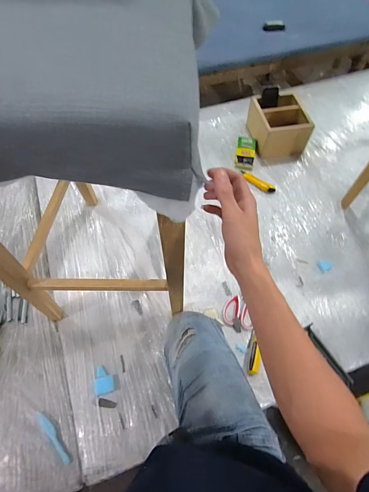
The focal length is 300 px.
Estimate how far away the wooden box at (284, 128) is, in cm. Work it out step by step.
Opposite edges: (280, 95), (280, 161)
Physical size ~ 27.5 cm
Size in pixels = 161 - 95 = 66 px
Depth = focal length * physical size / size in pixels = 300 * 27.5 / 66 = 125.0 cm
